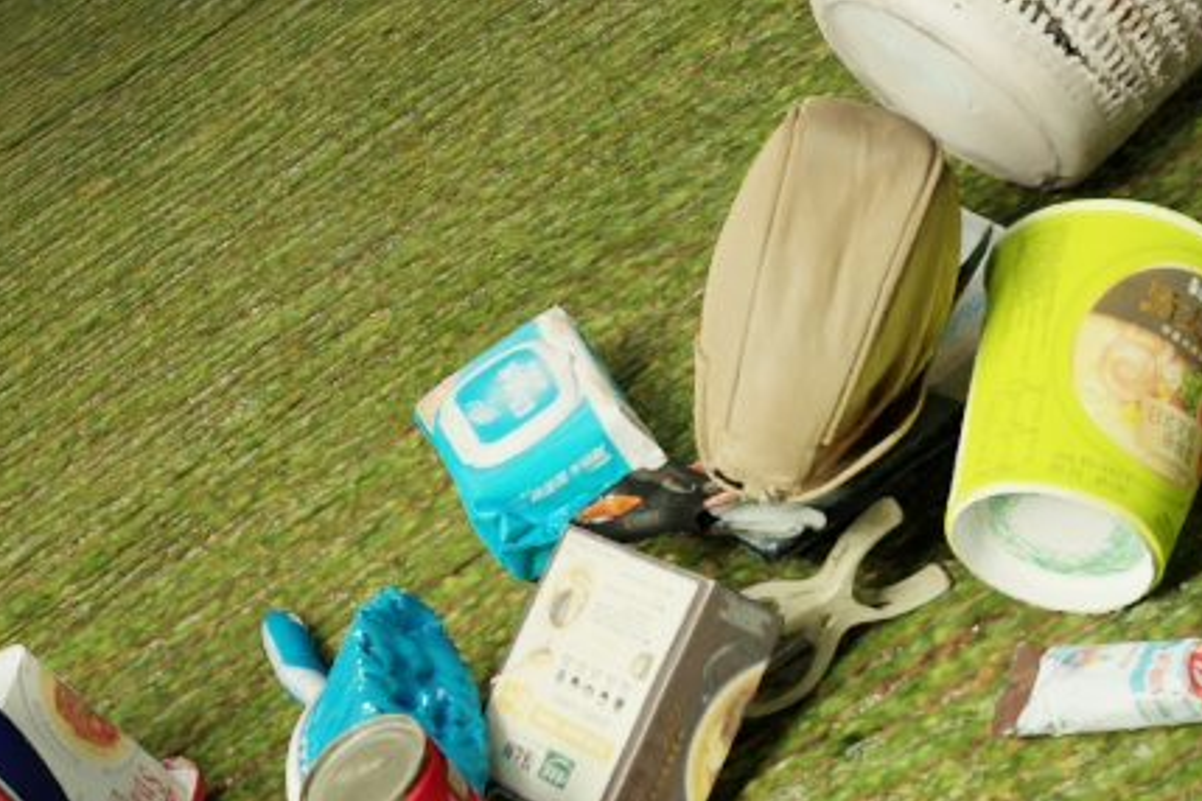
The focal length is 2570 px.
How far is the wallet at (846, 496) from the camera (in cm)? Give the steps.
Edge pixels: (716, 534), (961, 402)
Real size ~ 11.3 cm
Size in the image = sqrt((961 - 716)**2 + (534 - 402)**2) = 278 px
Distance = focal length * real size / size in the image = 2570 * 11.3 / 278 = 104.5 cm
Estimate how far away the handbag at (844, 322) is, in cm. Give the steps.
Edge pixels: (888, 110), (759, 498)
Real size ~ 15.8 cm
Size in the image = sqrt((888 - 759)**2 + (498 - 110)**2) = 409 px
Distance = focal length * real size / size in the image = 2570 * 15.8 / 409 = 99.3 cm
